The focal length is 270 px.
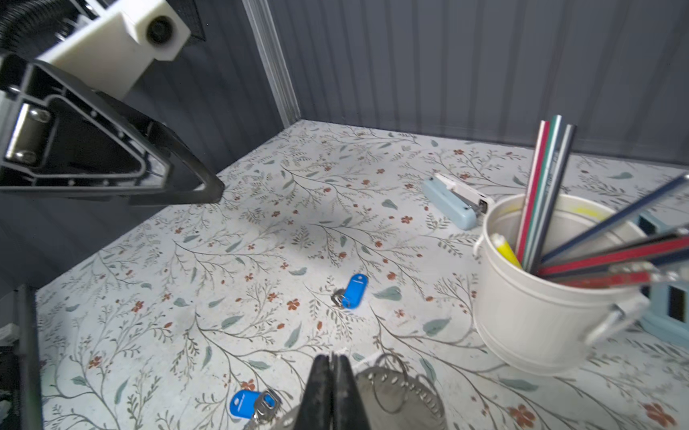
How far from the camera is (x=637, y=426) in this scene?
8.10 inches

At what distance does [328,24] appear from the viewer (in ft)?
2.07

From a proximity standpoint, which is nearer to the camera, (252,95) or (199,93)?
(199,93)

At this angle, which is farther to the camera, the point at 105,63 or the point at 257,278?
the point at 257,278

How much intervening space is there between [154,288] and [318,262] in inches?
10.65

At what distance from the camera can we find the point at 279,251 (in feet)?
1.38

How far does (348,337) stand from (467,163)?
0.35 metres

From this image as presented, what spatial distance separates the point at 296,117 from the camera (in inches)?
34.69

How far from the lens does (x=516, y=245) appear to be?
24.0 centimetres

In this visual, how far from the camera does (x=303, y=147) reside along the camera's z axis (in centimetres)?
67.9

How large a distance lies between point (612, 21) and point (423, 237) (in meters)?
0.35

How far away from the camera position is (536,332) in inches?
8.18

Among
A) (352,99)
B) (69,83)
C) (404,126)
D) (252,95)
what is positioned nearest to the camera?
(69,83)

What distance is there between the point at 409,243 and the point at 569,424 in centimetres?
21.6

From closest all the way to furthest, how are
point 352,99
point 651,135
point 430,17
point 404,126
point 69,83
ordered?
point 69,83
point 651,135
point 430,17
point 404,126
point 352,99

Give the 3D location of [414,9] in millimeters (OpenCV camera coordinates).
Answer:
(127, -352, 499)

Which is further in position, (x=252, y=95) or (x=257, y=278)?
(x=252, y=95)

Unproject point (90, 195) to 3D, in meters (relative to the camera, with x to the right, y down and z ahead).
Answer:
(-0.139, -0.010, 0.142)

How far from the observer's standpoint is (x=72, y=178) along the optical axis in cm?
14.0

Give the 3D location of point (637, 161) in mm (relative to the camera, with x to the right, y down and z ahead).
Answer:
(424, -73, 411)

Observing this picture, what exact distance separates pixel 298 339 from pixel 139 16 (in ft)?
0.98

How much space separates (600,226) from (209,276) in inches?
17.95

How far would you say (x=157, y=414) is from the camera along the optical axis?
276 mm
